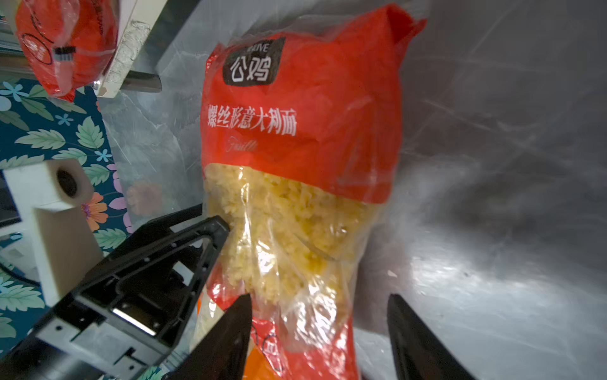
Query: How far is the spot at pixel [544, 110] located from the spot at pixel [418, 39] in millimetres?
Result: 64 millimetres
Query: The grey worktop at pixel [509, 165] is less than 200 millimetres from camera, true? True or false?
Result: True
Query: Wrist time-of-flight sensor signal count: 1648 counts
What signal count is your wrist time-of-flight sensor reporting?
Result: My wrist time-of-flight sensor is reporting 1648 counts.
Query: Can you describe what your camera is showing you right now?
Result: A red and clear plastic packet of yellow spiral pasta lies on a smooth grey surface, with more red packaging near it and in the top left corner. Your dark gripper fingers are at the bottom of the view, and black and white hardware is on the left. Behind that hardware is a dark teal material printed with leaves and flowers.
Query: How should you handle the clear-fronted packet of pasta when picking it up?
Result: Grip it gently but securely around the middle, so the thin plastic doesn't tear and the pasta inside isn't crushed.
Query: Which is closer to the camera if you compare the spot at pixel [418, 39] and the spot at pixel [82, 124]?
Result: The spot at pixel [418, 39]
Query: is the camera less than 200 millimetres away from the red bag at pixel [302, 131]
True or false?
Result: True
